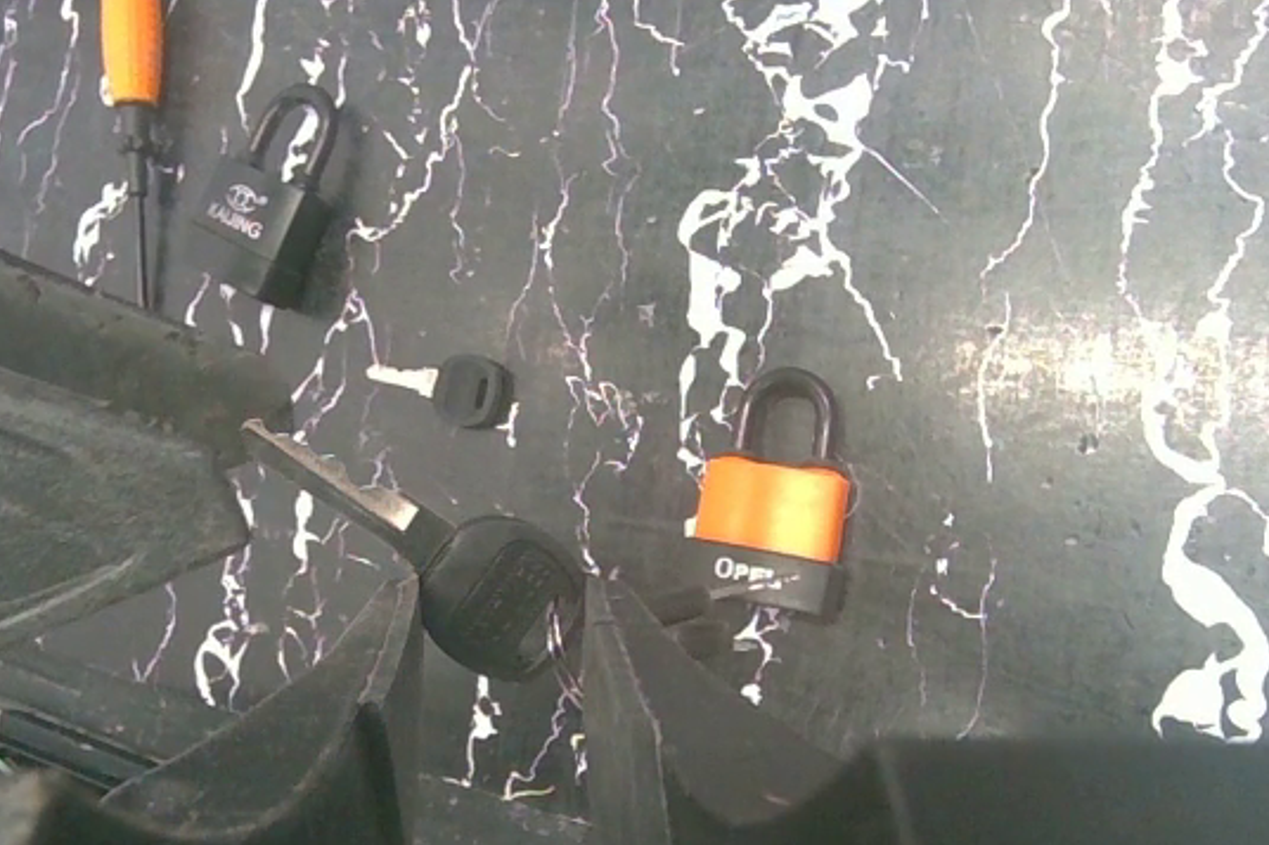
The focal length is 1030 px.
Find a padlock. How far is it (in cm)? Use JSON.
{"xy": [259, 218], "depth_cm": 40.6}
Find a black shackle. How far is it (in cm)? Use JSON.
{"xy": [308, 95], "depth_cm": 41.5}
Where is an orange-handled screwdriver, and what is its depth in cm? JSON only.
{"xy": [133, 24], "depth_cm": 46.1}
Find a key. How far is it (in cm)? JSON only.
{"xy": [495, 569], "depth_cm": 14.7}
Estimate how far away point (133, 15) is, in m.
0.460
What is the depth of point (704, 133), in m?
0.340
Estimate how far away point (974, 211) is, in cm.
29.6
